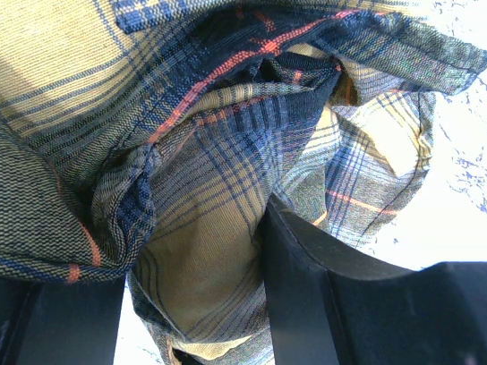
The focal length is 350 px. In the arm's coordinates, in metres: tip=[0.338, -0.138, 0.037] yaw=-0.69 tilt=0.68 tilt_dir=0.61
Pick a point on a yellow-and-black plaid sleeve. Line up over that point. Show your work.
Yellow-and-black plaid sleeve: at (215, 158)
Where the gripper would land: (194, 198)
Error right in the image ≈ -0.002 m
Error up in the image ≈ 0.029 m
Image right, in the arm's axes = (cos(yaw), sin(yaw)) = (cos(-0.69), sin(-0.69)) = (0.771, -0.637)
Image up, in the arm's axes = (-sin(yaw), cos(yaw)) = (0.637, 0.771)
Move = error right * image right + error up * image up = -0.002 * (0.771, -0.637) + 0.029 * (0.637, 0.771) = (0.017, 0.024) m
Target = tip + move = (0.338, -0.138) + (0.017, 0.024) = (0.355, -0.114) m
Length of the move = sqrt(0.017^2 + 0.024^2) = 0.029 m
Lined up already (within 0.02 m)? 0.029 >= 0.02, so no
